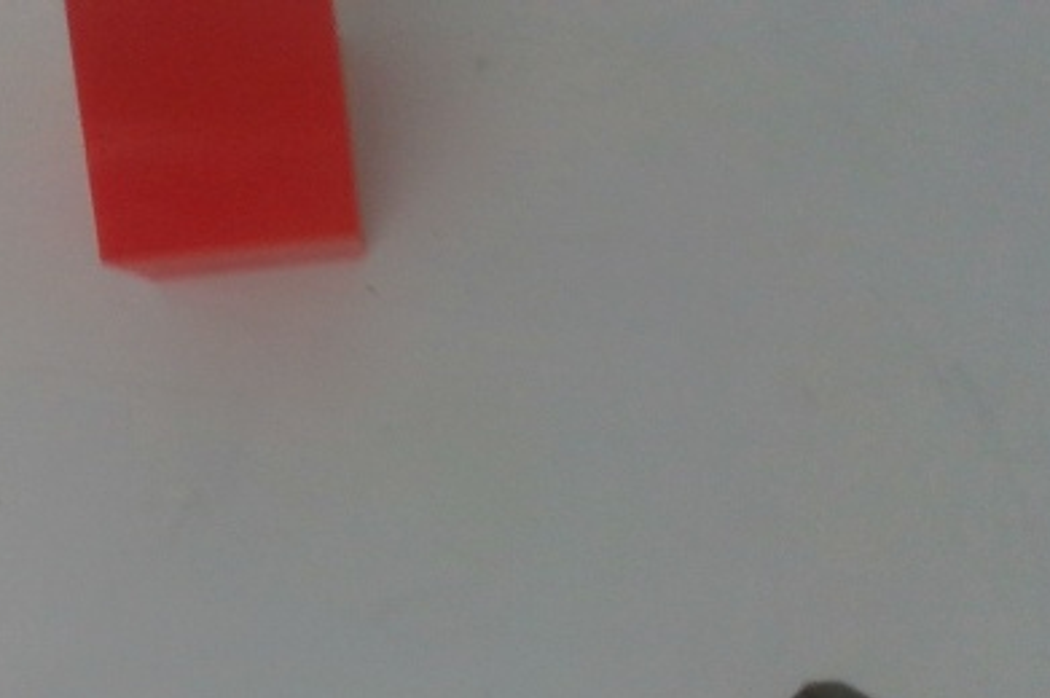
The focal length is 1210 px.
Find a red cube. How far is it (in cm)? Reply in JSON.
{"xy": [210, 81], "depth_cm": 22.7}
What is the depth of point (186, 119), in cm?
22.9
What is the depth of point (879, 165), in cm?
27.8
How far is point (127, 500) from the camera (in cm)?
28.2
